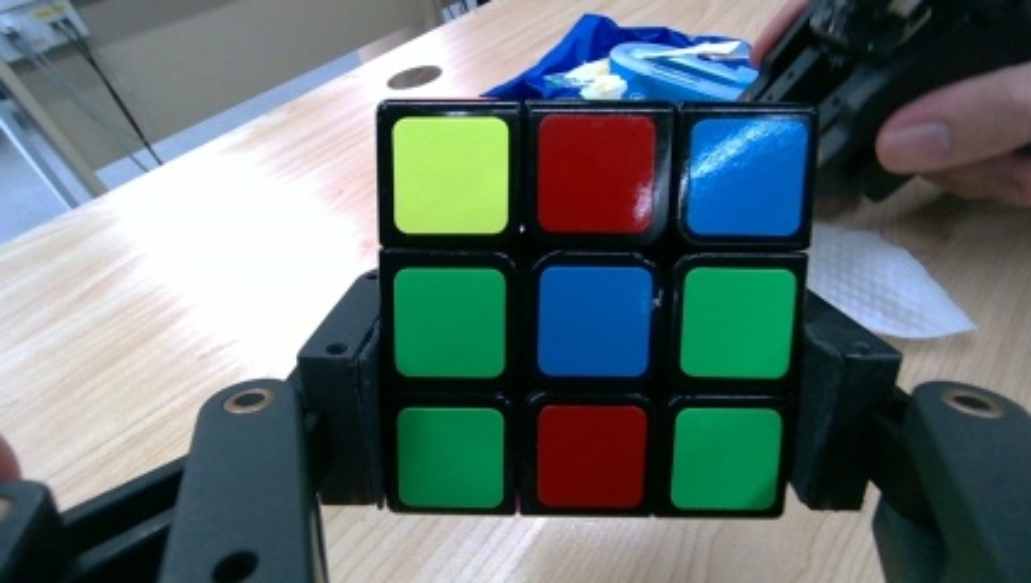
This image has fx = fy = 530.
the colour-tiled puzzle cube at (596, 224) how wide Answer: 6.3 centimeters
